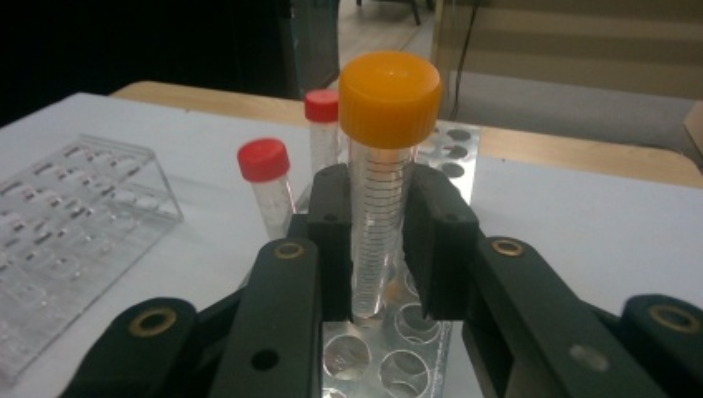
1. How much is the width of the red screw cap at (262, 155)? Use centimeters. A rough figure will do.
approx. 2 cm
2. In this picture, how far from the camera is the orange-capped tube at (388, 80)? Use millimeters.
approx. 63 mm
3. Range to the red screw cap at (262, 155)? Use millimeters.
approx. 150 mm
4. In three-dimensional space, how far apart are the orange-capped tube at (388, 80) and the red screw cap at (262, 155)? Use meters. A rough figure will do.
approx. 0.10 m
